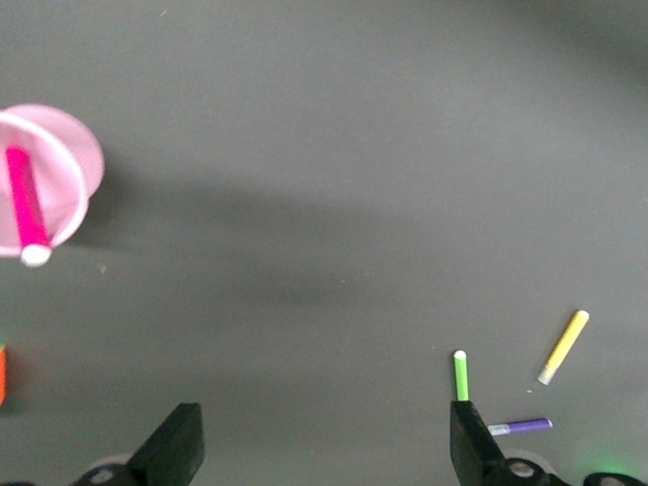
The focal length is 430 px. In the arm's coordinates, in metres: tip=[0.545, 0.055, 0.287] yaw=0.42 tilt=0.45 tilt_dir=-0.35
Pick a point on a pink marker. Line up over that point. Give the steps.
Pink marker: at (35, 244)
Where the gripper would land: (245, 224)
Error right in the image ≈ -0.139 m
Error up in the image ≈ 0.035 m (measured in the arm's xy plane; from this camera angle, the point appears below the landing spot)
Image right, in the arm's axes = (cos(yaw), sin(yaw)) = (cos(0.42), sin(0.42)) = (0.913, 0.408)
Image up, in the arm's axes = (-sin(yaw), cos(yaw)) = (-0.408, 0.913)
Move = error right * image right + error up * image up = -0.139 * (0.913, 0.408) + 0.035 * (-0.408, 0.913) = (-0.141, -0.025) m
Goal = tip + move = (0.545, 0.055) + (-0.141, -0.025) = (0.404, 0.030) m
Length of the move = sqrt((-0.141)^2 + (-0.025)^2) = 0.143 m
Already lined up (within 0.02 m)? 0.143 >= 0.02, so no
